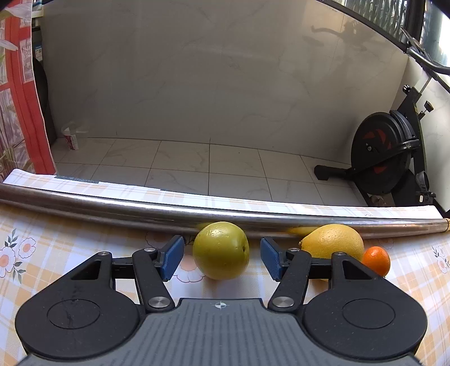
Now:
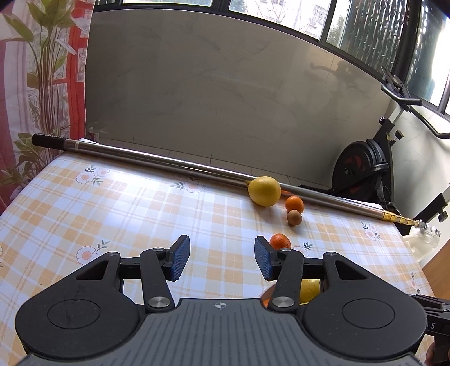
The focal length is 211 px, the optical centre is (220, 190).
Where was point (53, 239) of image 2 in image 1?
out of view
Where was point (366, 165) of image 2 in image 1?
[392, 141]
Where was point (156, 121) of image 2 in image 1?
[139, 109]
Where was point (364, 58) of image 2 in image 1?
[372, 18]
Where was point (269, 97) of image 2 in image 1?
[273, 65]
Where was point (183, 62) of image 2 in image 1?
[162, 34]
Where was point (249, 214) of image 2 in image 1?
hidden
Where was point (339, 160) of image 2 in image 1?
[358, 135]
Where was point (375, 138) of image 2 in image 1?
[400, 109]
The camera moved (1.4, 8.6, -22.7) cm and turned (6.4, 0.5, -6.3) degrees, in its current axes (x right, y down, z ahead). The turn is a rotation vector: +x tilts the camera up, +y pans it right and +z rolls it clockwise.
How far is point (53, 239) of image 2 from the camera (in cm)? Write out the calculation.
Same point in image 1: out of view, so can't triangulate
Depth by eye ≈ 22.2 cm
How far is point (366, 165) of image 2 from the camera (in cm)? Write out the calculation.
Same point in image 1: (392, 141)
Lens distortion: too large to triangulate
Depth by eye ≈ 104.5 cm
